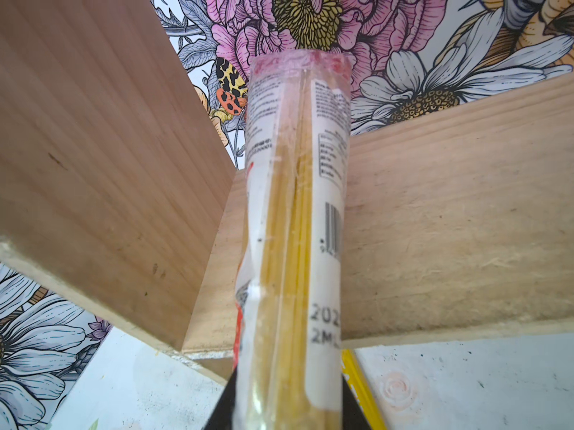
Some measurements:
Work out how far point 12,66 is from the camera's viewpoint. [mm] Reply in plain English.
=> About 103 millimeters from the camera.
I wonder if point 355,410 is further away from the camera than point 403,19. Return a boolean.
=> false
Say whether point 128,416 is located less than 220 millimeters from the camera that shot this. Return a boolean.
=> false
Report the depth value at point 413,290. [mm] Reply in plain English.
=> 134 millimeters from the camera.
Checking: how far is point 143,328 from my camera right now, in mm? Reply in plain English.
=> 134 millimeters or so.
